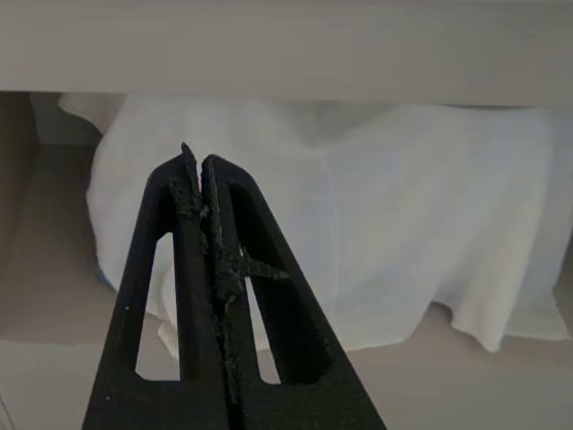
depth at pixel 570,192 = 77.1 centimetres
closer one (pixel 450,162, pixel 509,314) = pixel 450,162
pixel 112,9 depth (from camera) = 41.6 centimetres
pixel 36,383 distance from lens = 82.6 centimetres
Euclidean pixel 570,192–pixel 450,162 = 17.4 centimetres
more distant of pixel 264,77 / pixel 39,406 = pixel 39,406
